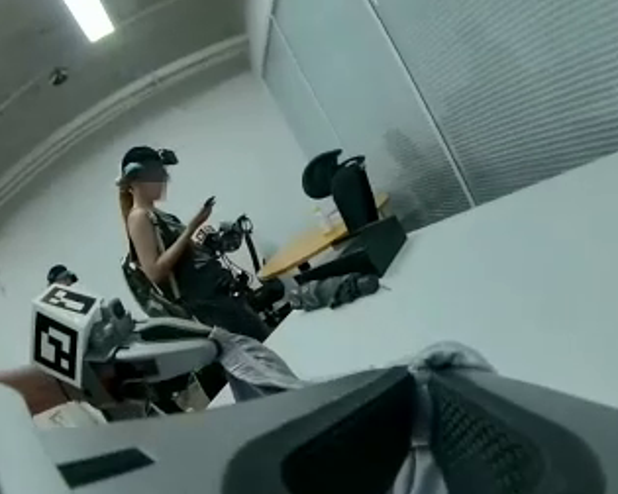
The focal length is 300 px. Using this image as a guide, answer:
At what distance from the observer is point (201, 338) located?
1.076 feet

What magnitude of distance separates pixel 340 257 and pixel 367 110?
46.11 inches

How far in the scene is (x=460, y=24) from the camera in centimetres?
71.1

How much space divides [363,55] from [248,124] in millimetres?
2003

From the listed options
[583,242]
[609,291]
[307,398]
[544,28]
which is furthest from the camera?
[544,28]

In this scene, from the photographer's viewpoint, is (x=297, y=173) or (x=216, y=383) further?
(x=297, y=173)

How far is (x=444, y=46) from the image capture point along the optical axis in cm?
82.2

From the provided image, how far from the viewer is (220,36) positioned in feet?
9.26

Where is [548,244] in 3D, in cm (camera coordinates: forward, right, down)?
(33.3, 33.8, 0.3)

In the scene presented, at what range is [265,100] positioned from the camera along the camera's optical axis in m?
3.04

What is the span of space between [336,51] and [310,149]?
1347mm

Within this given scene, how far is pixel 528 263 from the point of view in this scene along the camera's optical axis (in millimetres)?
332

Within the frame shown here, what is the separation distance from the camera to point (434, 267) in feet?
1.72

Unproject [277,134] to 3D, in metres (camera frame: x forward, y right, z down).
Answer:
(3.066, -0.366, -1.144)

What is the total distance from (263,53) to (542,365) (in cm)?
299.8

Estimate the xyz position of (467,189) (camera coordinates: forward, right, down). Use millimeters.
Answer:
(1150, 682, -253)

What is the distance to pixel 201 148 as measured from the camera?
303.0cm

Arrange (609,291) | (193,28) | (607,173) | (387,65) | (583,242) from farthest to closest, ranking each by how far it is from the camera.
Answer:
1. (193,28)
2. (387,65)
3. (607,173)
4. (583,242)
5. (609,291)

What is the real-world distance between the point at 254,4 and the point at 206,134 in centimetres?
132.4

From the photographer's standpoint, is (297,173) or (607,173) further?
(297,173)

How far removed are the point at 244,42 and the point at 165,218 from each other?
2209 mm

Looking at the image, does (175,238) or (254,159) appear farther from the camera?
(254,159)

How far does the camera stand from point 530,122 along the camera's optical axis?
0.68 meters
